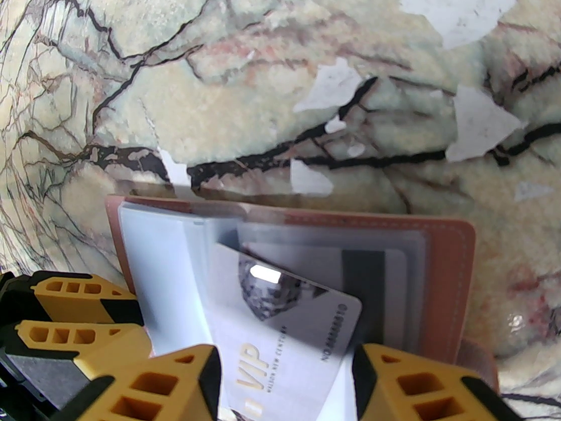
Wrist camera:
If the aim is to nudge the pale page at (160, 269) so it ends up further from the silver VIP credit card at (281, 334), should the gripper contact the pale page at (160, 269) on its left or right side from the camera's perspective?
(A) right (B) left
A
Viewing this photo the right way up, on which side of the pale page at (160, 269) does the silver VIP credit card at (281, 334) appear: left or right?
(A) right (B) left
A
